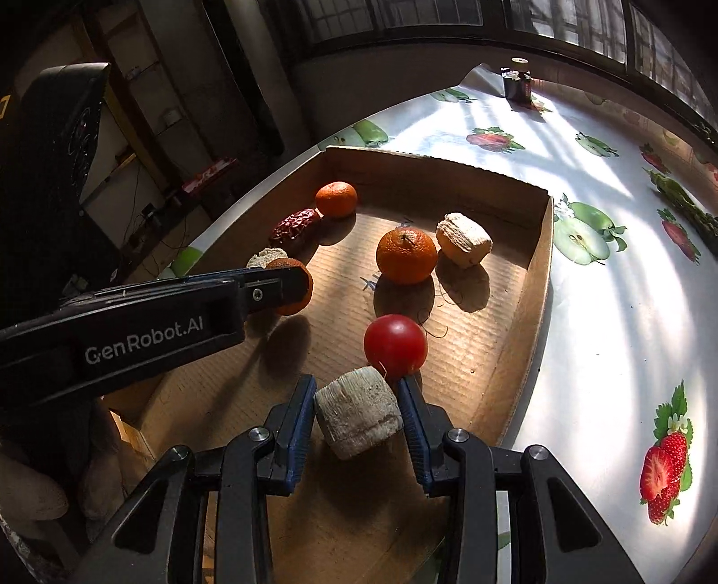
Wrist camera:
(1) I need to know which is nearer the camera, the point at (563, 270) or the point at (532, 419).
Solution: point at (532, 419)
(2) Work out how far the red tomato at (395, 346) is from the camera's viewpoint. Use centimeters.
Solution: 11.8
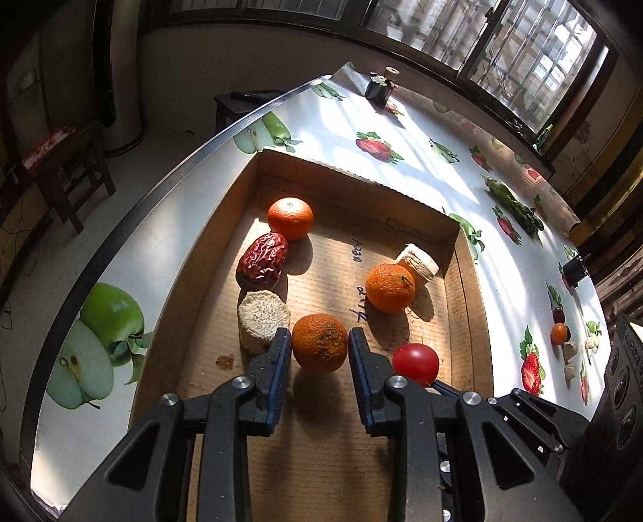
(3) I need to know which is nearer the camera, the small orange at (290, 218) or the blemished orange at (320, 342).
Solution: blemished orange
(4) Work out how far the cardboard tray at (468, 289) is from the camera's viewpoint. Use centimeters.
Solution: 18.3
